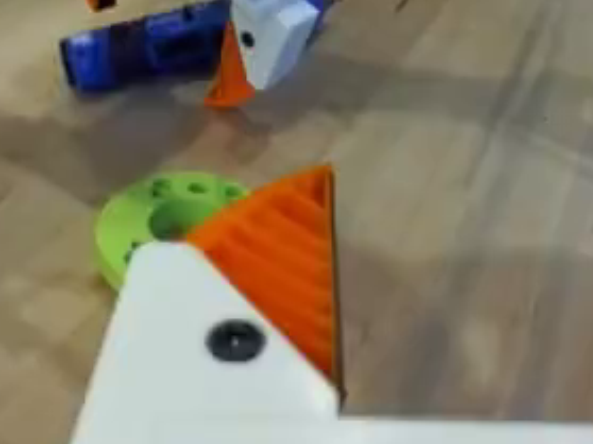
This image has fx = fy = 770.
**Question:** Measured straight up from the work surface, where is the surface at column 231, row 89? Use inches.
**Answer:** Around 1 inch

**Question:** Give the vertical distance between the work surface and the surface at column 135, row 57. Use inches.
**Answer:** Around 1 inch

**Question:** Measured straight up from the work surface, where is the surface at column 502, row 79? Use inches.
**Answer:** Around 0 inches

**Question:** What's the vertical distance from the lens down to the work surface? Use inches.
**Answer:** Around 11 inches

